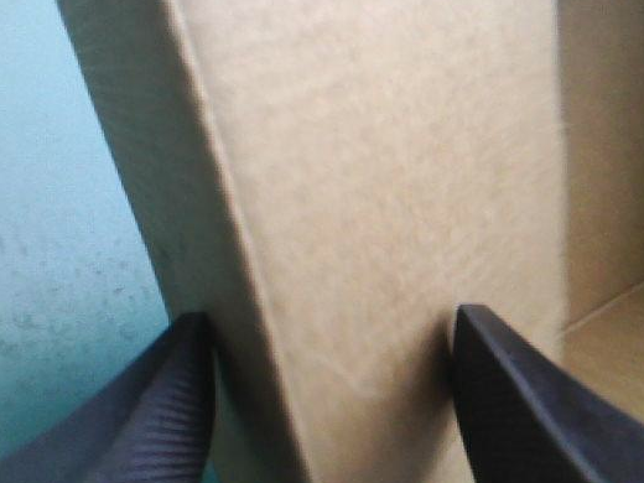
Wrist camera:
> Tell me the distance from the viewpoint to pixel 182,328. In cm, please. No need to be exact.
11 centimeters
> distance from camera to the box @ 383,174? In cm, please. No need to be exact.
10 centimeters
